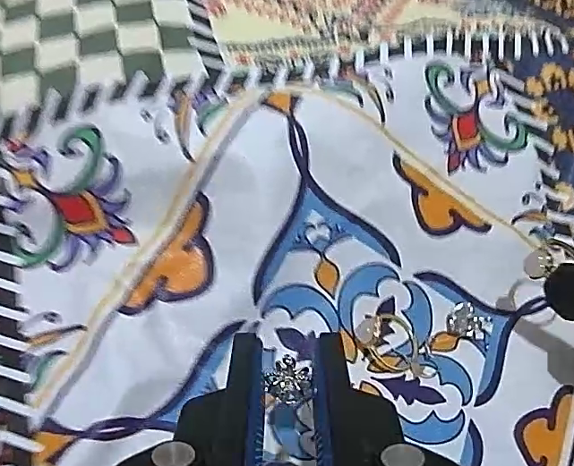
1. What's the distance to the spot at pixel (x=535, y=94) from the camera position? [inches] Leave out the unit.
8.2
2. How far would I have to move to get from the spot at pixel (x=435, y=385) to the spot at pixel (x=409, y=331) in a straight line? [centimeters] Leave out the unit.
1.9
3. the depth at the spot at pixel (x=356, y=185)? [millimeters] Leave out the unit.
174
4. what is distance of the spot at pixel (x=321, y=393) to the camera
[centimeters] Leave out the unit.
10.2
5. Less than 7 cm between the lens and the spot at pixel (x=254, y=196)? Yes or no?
no
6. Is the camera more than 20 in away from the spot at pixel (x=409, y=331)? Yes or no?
no
